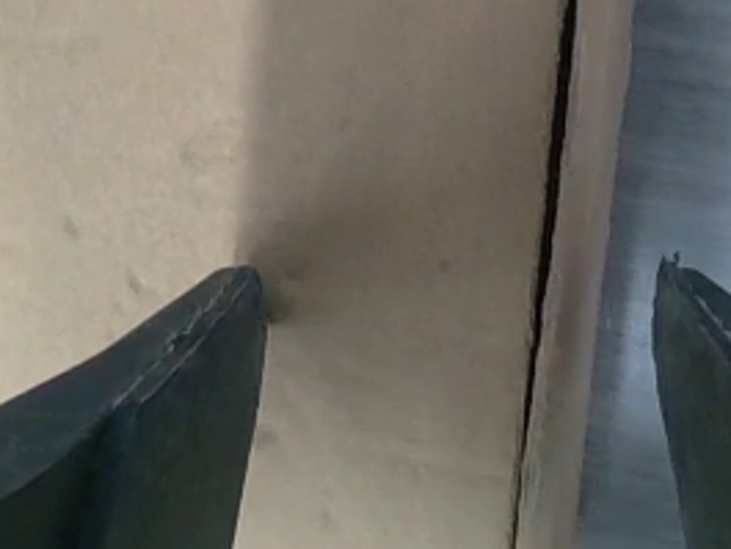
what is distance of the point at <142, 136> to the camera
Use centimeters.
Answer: Somewhere near 16.1 cm.
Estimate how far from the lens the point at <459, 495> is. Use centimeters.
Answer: It's 16.5 cm away.
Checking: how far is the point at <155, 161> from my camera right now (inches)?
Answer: Around 6.3 in.
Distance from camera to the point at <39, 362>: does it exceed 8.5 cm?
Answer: Yes
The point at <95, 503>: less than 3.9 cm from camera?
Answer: No
